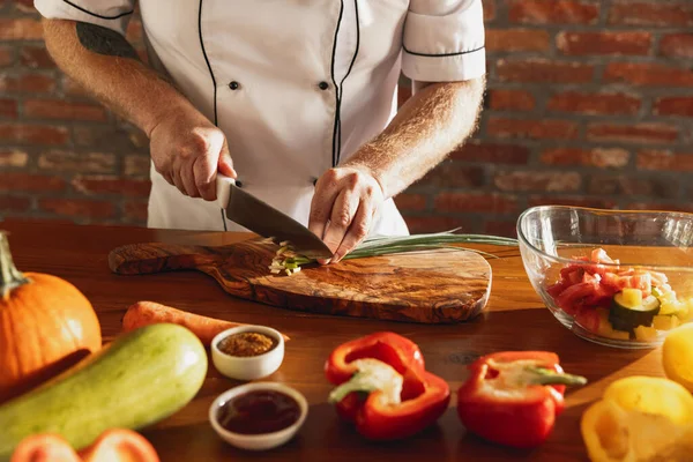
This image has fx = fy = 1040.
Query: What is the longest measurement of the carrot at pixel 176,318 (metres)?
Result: 0.18 m
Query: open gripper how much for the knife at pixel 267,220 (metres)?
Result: 0.04 m
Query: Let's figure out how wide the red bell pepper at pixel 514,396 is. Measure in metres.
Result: 0.09 m
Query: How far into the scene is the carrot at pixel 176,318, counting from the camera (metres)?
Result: 1.17 m
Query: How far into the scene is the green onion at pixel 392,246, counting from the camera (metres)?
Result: 1.40 m
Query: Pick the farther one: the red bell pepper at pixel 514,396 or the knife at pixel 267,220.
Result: the knife
